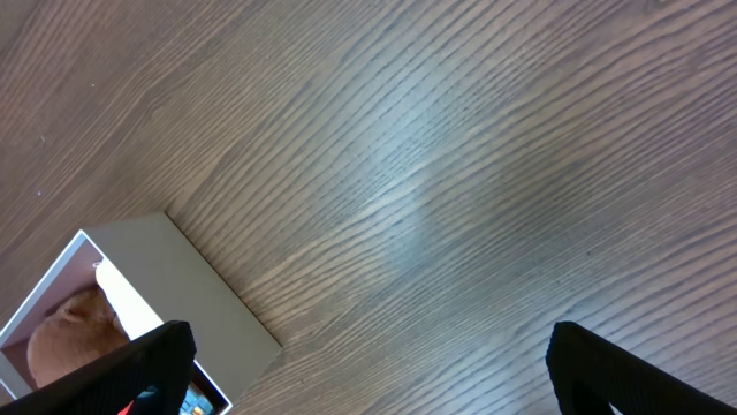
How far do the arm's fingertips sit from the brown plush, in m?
0.390m
